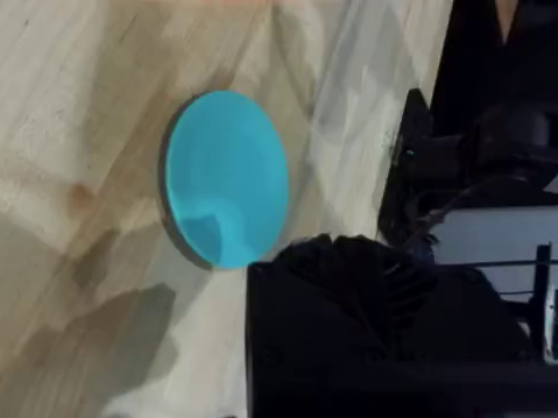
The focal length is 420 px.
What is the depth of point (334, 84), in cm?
39.2
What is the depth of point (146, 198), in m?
0.234
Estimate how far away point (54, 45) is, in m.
0.198
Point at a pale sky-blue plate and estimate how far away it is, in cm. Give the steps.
Location: (227, 168)
Edges: (213, 92), (239, 266)
Span in pixels = sqrt((239 - 213)**2 + (266 - 92)**2) = 176 px
True span ~ 11.2 cm
Distance = focal length * true span / span in pixels = 420 * 11.2 / 176 = 26.7 cm
